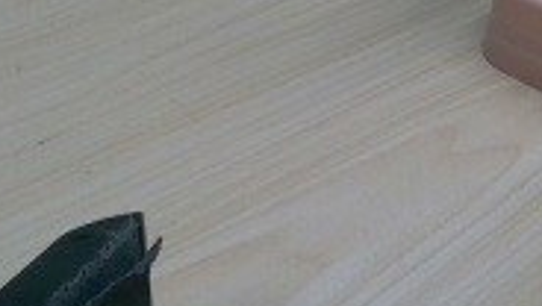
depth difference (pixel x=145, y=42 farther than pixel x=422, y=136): 60 mm
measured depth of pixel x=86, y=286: 79 mm
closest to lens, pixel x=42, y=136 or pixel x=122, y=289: pixel x=122, y=289
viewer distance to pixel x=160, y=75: 266 mm
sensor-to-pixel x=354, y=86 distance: 249 mm
